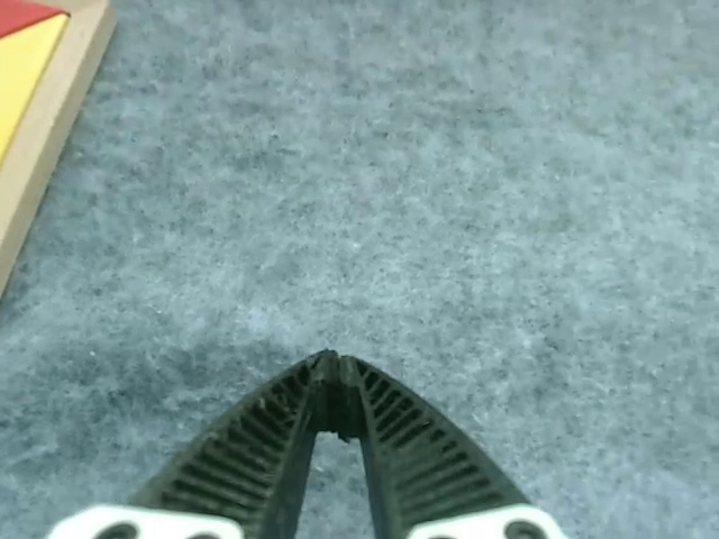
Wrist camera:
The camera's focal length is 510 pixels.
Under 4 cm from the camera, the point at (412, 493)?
No
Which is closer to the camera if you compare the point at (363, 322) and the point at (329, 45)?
point at (363, 322)
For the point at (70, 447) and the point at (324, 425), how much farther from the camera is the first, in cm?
2.1
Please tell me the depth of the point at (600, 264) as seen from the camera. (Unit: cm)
16.4
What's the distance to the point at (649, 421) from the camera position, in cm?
15.0
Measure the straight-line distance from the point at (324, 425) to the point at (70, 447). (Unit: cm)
7.4
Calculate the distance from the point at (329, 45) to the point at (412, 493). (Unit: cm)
15.4
